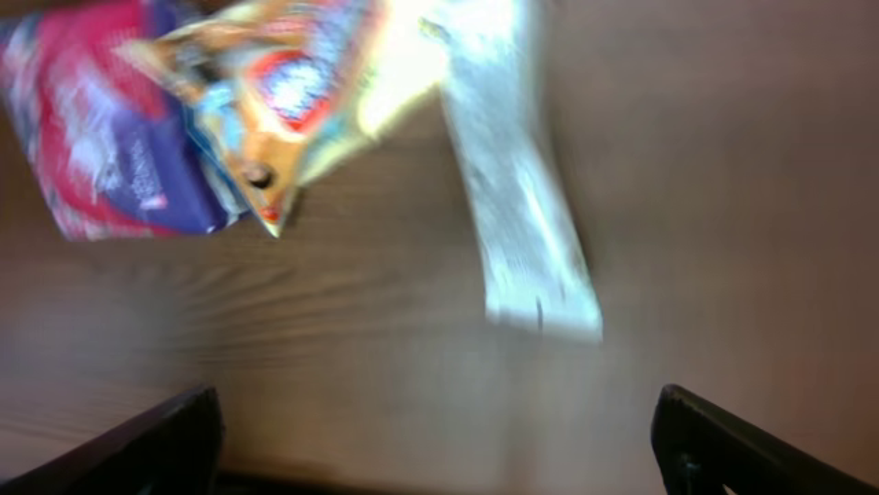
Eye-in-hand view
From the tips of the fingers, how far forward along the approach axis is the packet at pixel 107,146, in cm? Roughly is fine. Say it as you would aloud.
eighteen centimetres

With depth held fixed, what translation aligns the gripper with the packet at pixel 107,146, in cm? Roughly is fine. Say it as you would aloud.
left: nineteen centimetres / up: two centimetres

